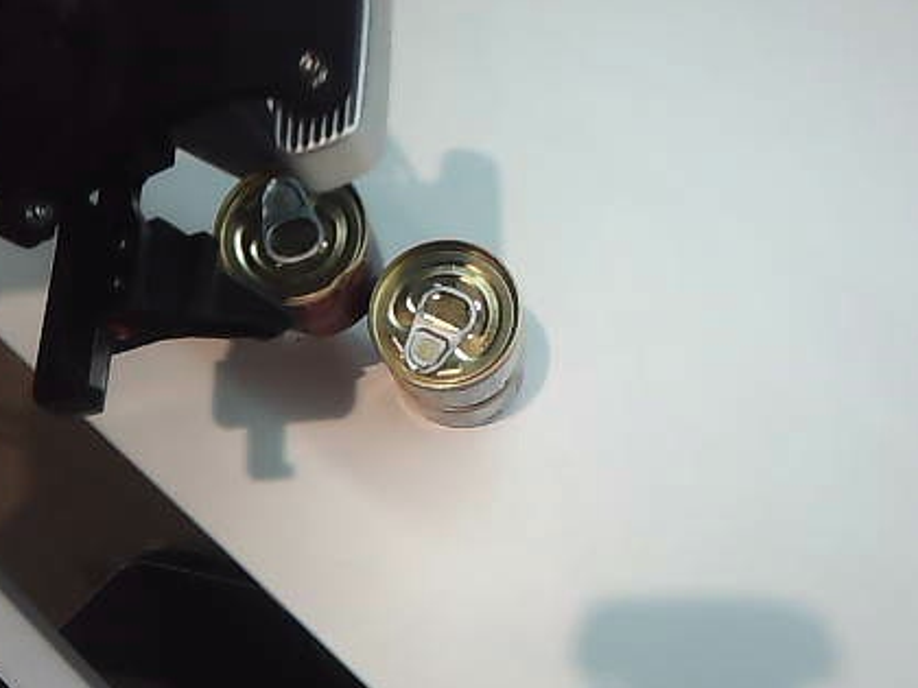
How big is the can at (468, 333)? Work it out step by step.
True span ≈ 5.3 cm
Edge pixels: (370, 333), (521, 333)
Apparent span = 521 − 370 = 151 px
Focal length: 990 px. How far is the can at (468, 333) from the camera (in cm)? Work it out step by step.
Distance from the camera = focal length × true span / apparent span = 990 × 5.3 / 151 = 34.7 cm
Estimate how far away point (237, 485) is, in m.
0.42
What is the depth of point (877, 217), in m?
0.41
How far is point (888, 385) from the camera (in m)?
0.40
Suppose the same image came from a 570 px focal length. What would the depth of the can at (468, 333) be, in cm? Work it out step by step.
Distance from the camera = focal length × true span / apparent span = 570 × 5.3 / 151 = 20.0 cm
